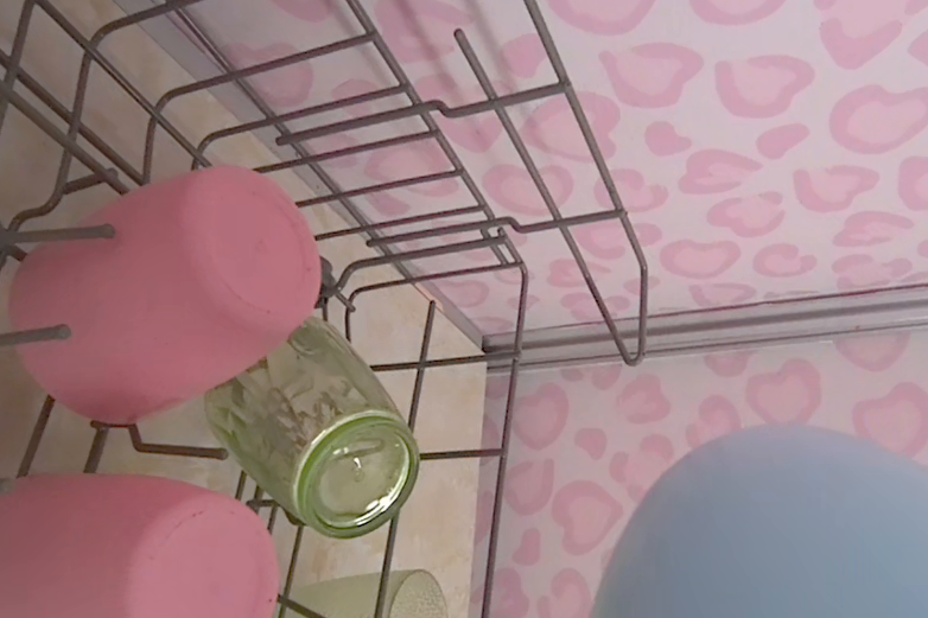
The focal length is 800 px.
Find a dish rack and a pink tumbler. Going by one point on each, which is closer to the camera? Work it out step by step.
Dish rack: at (71, 59), depth ≈ 37.8 cm
Pink tumbler: at (183, 297), depth ≈ 27.4 cm
Depths: 27.4 < 37.8
Answer: pink tumbler
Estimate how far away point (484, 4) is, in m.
0.47
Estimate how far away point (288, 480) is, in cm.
35.8
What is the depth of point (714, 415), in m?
0.82
